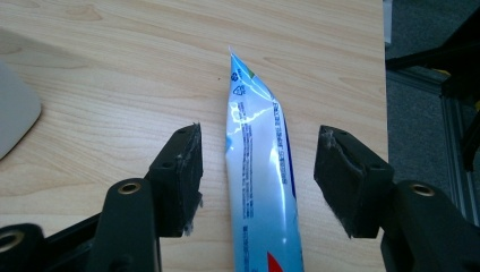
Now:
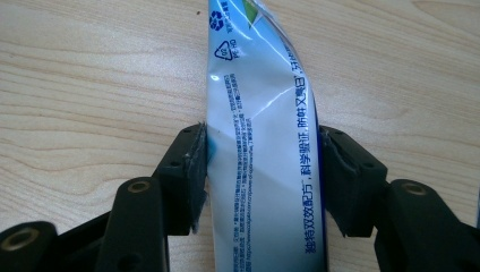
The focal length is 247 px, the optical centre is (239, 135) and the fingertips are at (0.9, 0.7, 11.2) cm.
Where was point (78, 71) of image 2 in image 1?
[147, 106]
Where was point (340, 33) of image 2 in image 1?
[299, 92]
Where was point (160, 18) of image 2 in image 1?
[196, 80]
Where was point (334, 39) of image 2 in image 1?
[297, 95]
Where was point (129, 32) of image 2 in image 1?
[178, 86]
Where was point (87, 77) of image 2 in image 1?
[153, 109]
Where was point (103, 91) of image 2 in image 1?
[162, 117]
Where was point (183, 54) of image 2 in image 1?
[209, 99]
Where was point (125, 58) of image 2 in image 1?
[175, 100]
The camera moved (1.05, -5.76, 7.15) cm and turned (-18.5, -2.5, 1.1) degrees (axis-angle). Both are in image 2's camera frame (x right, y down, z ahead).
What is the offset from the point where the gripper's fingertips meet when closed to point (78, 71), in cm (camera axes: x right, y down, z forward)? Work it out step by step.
Match in image 1: (147, 106)
Lens distortion: small
Without the rotation = (147, 106) rotated by (18.5, 2.5, -1.1) degrees = (150, 22)
Shift in x = 150 - 78 = 72 px
Pixels from centre = 150 - 239 = -89 px
Depth = (focal length * move right - pixels from centre * move ahead) / shift = (247 * 1.05 - (-89) * 7.15) / 72 = (259.35 - (-636.35)) / 72 = 895.7 / 72 = 12.4 cm
Right of the camera = (x - centre x) * depth / focal length = (78 - 239) * 12.4 / 247 = -8.1 cm
Down from the camera = (y - centre y) * depth / focal length = (71 - 135) * 12.4 / 247 = -3.2 cm
From the fingertips = (right, down, depth) - fingertips = (-8.1, -3.2, 12.4) - (0.9, 0.7, 11.2) = (-9.0, -3.9, 1.2) cm
If I closed now, would that point be between the fingertips? no
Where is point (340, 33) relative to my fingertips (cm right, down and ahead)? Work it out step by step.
Match in image 1: (299, 92)
Lens distortion: small
Without the rotation = (299, 92) rotated by (18.5, 2.5, -1.1) degrees = (317, -1)
Shift in y = -1 - 33 = -34 px
Pixels from centre = -1 - 135 = -136 px
Depth = (focal length * move down - pixels from centre * move ahead) / shift = (247 * (-5.76) - (-136) * 7.15) / (-34) = (-1422.72 - (-972.4)) / (-34) = -450.32 / (-34) = 13.2 cm
Right of the camera = (x - centre x) * depth / focal length = (340 - 239) * 13.2 / 247 = 5.4 cm
Down from the camera = (y - centre y) * depth / focal length = (33 - 135) * 13.2 / 247 = -5.5 cm
From the fingertips = (right, down, depth) - fingertips = (5.4, -5.5, 13.2) - (0.9, 0.7, 11.2) = (4.5, -6.2, 2.0) cm
If I closed now, would that point be between the fingertips? no
